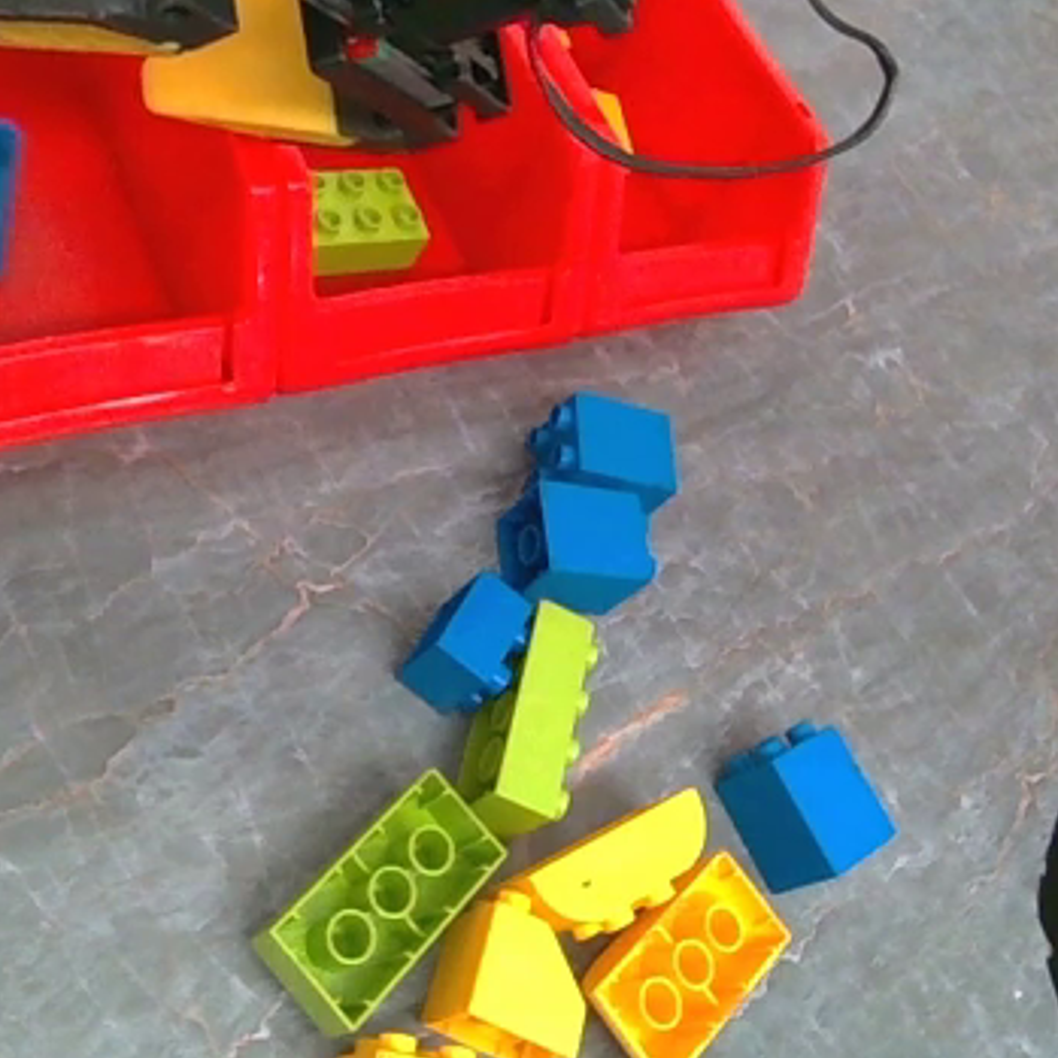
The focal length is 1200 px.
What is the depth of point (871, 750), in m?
0.427
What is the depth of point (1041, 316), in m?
0.620
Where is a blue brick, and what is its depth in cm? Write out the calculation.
Pixel: (456, 671)
Opposite edges: (430, 701), (516, 596)
Size in pixels = sqrt((516 - 430)**2 + (701 - 596)**2) = 136 px
True size ~ 4.1 cm
Depth = focal length * true size / size in pixels = 1200 * 4.1 / 136 = 36.2 cm
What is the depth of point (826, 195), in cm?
59.2
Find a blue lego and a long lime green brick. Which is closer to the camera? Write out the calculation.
Blue lego: at (798, 798), depth ~ 36.5 cm
Long lime green brick: at (374, 914), depth ~ 30.6 cm
Comparison: 30.6 < 36.5
Answer: long lime green brick
